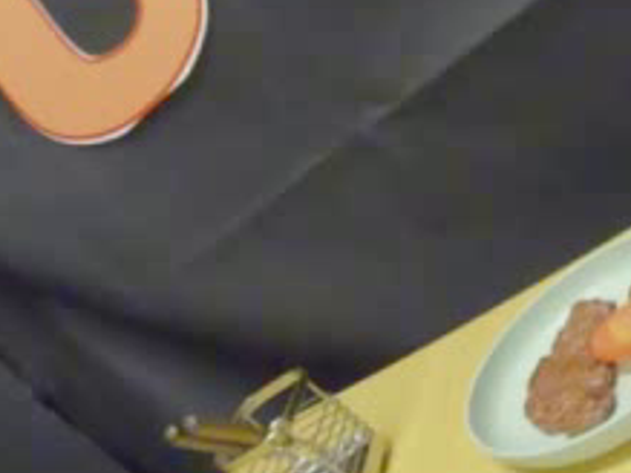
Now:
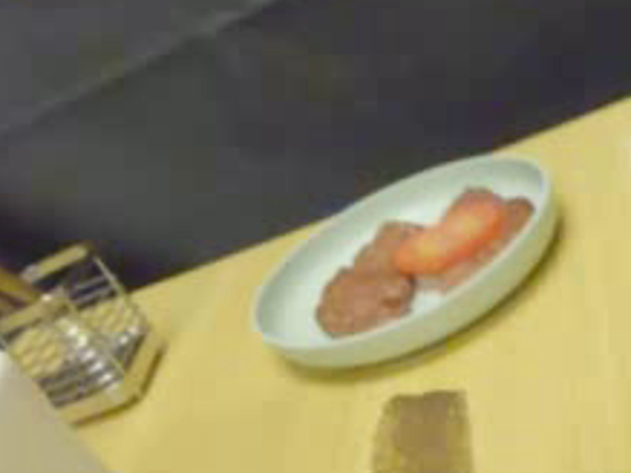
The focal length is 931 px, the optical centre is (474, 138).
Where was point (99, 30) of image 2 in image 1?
[263, 141]
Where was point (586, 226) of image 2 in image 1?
out of view
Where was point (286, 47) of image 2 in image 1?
[451, 128]
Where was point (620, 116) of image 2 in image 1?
out of view
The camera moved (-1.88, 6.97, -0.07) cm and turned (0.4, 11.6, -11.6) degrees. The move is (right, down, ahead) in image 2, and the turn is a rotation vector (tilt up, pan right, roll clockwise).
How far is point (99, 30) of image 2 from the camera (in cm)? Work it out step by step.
Match in image 1: (263, 141)
Lens distortion: too large to triangulate
Depth ≈ 83.4 cm
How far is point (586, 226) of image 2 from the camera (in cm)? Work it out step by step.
Match in image 1: out of view, so can't triangulate
Depth ≈ 54.9 cm
